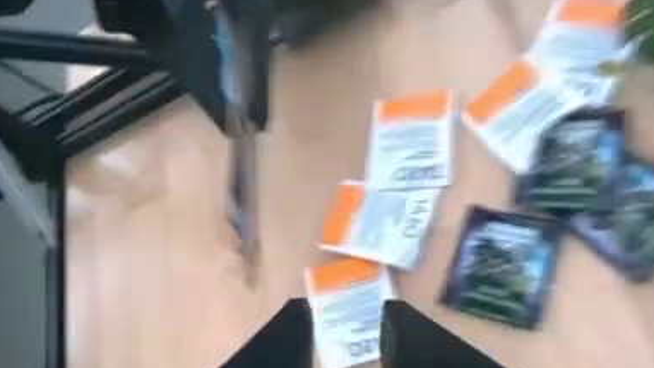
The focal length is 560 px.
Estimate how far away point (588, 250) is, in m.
0.35
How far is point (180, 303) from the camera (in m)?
0.49
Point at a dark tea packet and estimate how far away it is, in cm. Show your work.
Location: (507, 249)
Endpoints: (488, 317), (516, 214)
Apparent size = sqrt((516 - 488)**2 + (317 - 214)**2) = 107 px
Real size ~ 7.3 cm
Depth = focal length * real size / apparent size = 560 * 7.3 / 107 = 38.2 cm
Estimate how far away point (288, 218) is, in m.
0.47
